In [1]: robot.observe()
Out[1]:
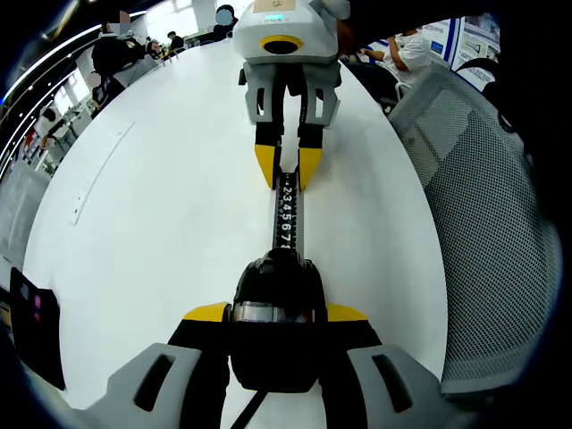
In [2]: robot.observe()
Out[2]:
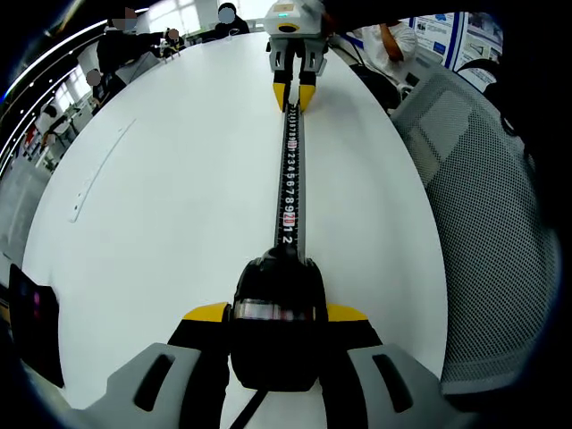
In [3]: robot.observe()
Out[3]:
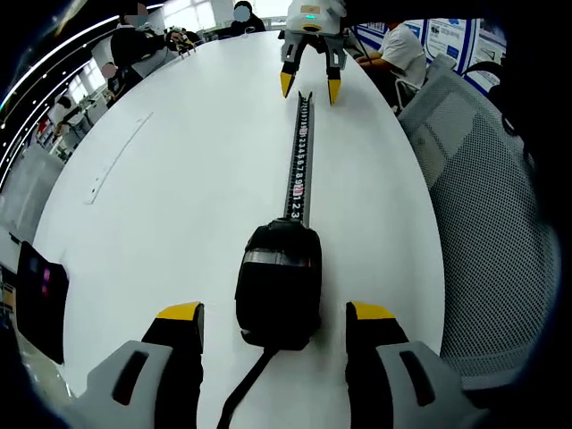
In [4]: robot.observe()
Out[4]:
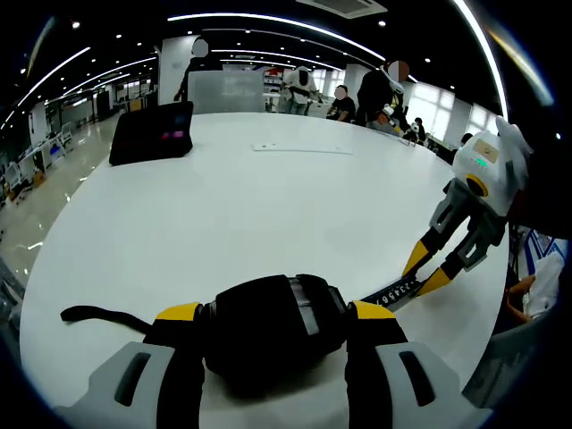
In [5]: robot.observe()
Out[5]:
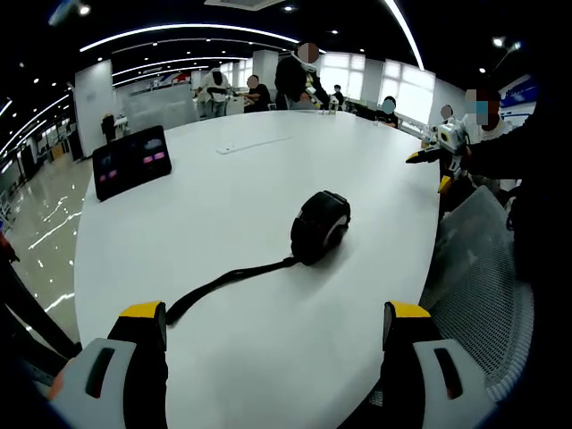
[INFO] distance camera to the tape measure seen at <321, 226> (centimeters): 20.7
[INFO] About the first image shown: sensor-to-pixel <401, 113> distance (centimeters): 24.8
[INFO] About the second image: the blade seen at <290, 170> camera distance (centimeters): 21.1
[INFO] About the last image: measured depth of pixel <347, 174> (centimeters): 48.1
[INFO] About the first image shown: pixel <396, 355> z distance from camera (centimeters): 4.7
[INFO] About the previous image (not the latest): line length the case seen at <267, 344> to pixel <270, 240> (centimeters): 15.9
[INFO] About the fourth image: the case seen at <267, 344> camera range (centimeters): 6.4
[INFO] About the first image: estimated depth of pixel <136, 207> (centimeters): 20.6
